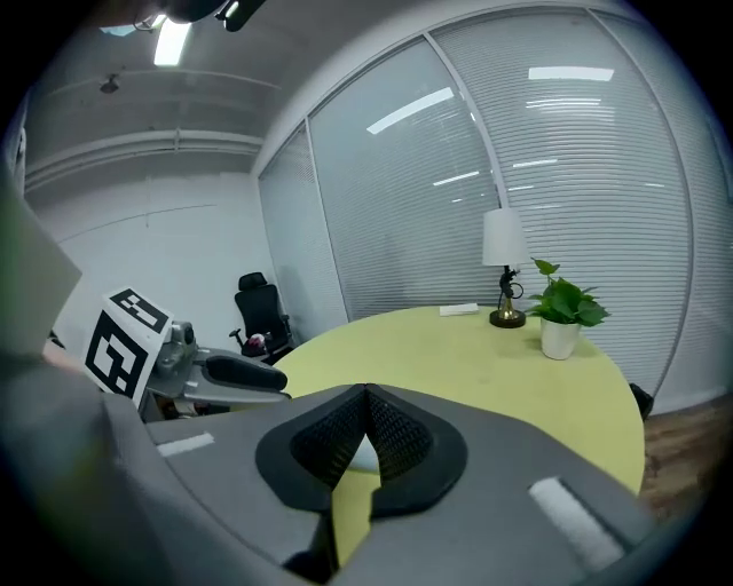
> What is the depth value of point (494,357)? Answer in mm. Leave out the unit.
359
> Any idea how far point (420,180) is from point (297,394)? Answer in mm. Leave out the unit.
1005
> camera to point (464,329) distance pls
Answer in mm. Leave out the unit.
541
